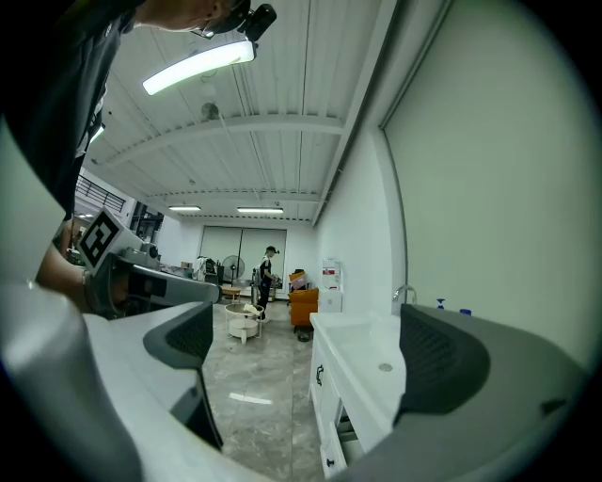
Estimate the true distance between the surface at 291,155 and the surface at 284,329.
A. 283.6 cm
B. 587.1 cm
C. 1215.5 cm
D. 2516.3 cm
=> A
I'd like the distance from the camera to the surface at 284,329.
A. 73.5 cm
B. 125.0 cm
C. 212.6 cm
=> C
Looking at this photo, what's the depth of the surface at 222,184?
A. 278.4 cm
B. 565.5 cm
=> A
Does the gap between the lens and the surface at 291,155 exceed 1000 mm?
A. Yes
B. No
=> A
